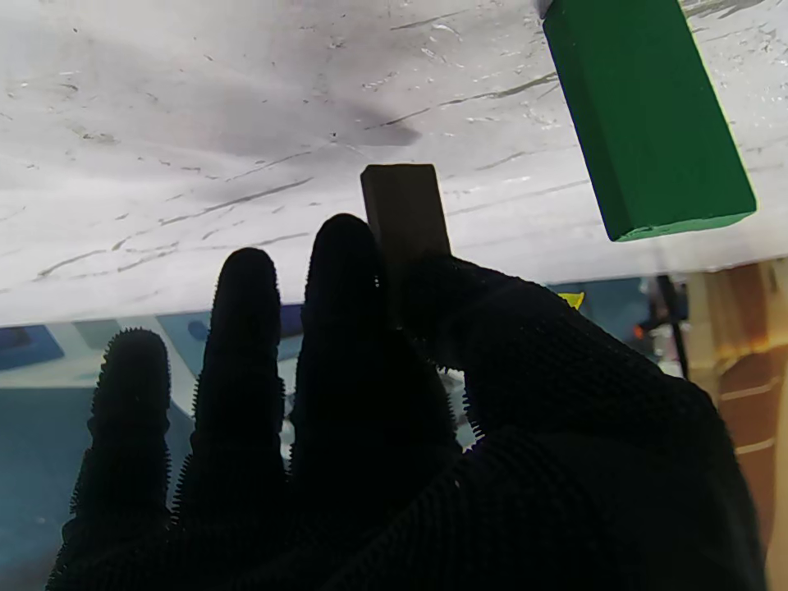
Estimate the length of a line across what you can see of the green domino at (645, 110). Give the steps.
True size ≈ 2.2 cm
Edge pixels: (577, 132), (712, 90)
Size in pixels = √((712 − 577)² + (132 − 90)²) = 141 px
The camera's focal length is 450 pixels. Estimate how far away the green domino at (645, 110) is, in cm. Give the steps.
Depth = focal length × true size / size in pixels = 450 × 2.2 / 141 = 7.0 cm
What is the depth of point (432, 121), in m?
0.114
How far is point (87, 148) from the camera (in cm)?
10.3
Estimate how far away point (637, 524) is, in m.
0.045
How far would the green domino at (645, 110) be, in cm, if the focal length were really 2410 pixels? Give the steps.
Depth = focal length × true size / size in pixels = 2410 × 2.2 / 141 = 37.6 cm
